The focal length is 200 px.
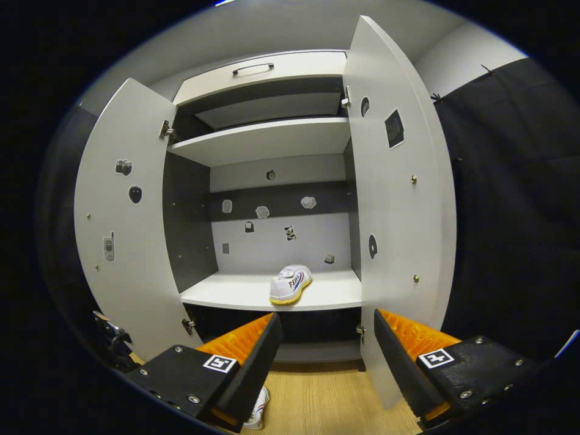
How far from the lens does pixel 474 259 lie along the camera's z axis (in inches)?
25.52

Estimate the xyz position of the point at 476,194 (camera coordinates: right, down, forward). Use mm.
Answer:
(928, -146, 647)

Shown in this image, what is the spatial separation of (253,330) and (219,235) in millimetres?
733

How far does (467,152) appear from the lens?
0.66 meters

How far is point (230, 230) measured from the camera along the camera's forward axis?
79.7cm

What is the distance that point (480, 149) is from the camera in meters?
0.57

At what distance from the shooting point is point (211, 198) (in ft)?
2.61

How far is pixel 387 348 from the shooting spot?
0.09 metres

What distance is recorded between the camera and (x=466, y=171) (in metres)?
0.69

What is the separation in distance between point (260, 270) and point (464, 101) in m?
1.50

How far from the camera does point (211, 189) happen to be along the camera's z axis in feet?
2.60

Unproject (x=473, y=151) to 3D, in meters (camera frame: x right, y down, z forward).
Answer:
(0.926, -0.415, 0.617)

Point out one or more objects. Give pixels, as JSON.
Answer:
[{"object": "shoe cabinet", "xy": [264, 65]}, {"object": "shelf", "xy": [245, 290]}]
